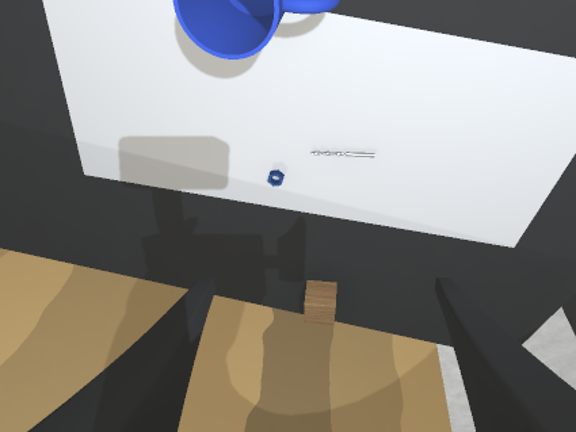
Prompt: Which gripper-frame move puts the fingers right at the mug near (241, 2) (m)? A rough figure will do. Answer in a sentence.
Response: My fingers reach the mug near (241, 2) once I move 0.07 m to the left, 0.08 m up and 0.27 m forward.

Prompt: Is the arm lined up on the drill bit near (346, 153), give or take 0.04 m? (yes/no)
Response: no

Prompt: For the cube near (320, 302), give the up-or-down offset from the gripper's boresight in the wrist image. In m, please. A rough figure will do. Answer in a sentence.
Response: In the gripper's own frame, the cube near (320, 302)'s up/down displacement from the approach line is 0.27 m down.

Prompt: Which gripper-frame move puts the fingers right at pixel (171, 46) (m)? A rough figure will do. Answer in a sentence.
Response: For the tool tip to get to pixel (171, 46), move it 0.14 m to the left, 0.04 m up and 0.29 m forward.

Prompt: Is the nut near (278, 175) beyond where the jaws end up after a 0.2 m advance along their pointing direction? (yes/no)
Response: yes

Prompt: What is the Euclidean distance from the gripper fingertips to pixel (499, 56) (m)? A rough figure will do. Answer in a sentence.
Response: Pixel (499, 56) lies roughly 0.31 m from the fingertips.

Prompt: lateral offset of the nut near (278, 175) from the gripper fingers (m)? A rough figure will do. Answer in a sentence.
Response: Laterally, the nut near (278, 175) lies away from the gripper tips by 0.05 m to the left.

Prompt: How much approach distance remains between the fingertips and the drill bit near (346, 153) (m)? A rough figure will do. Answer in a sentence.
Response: The gripper's remaining advance to be level with the drill bit near (346, 153) is 0.30 m.

